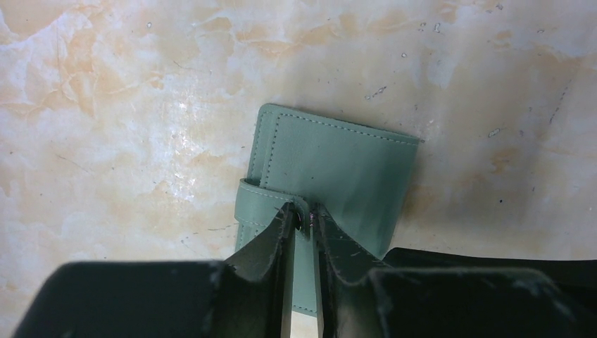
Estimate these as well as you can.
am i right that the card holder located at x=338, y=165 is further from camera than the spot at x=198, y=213 no
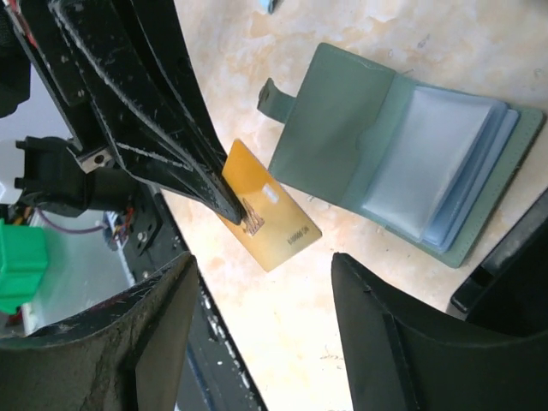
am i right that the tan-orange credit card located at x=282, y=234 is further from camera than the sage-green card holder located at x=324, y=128 no
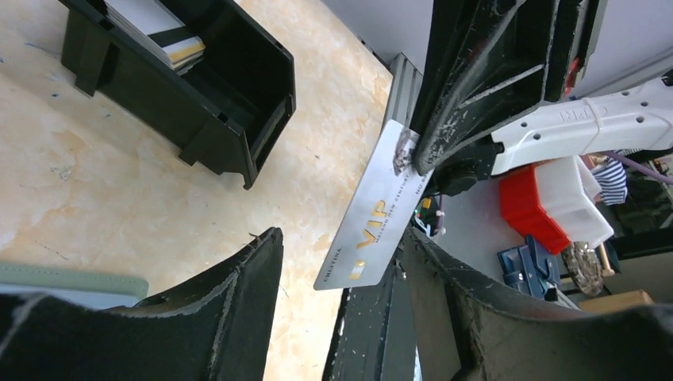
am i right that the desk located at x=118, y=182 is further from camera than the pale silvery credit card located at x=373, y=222 yes
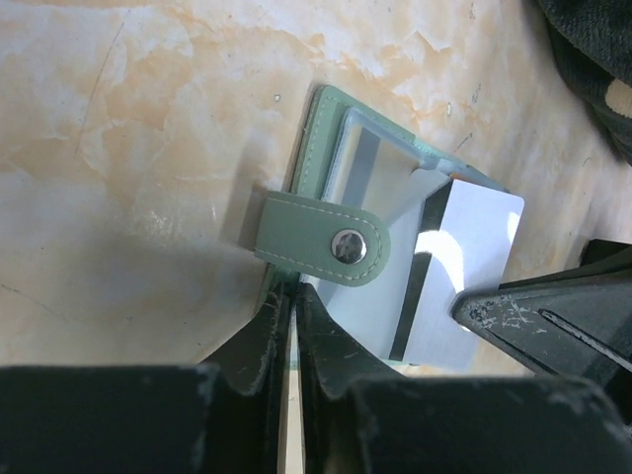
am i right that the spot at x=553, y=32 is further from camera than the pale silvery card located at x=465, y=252 yes
